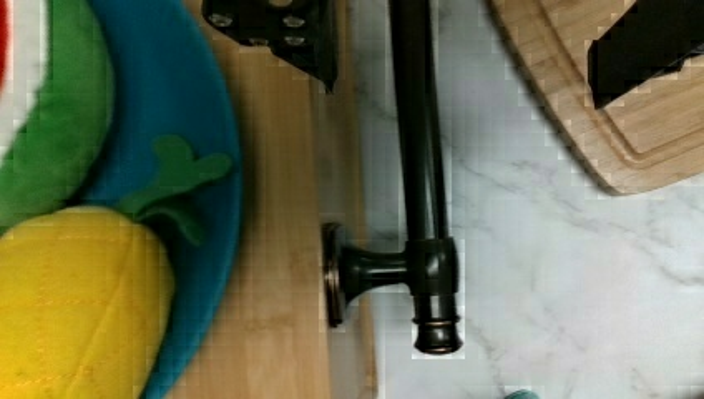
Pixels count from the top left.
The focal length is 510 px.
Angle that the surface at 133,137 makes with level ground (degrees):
1 deg
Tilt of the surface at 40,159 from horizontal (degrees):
64 deg
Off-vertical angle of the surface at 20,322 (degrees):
57 deg
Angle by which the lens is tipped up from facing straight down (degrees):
11 deg
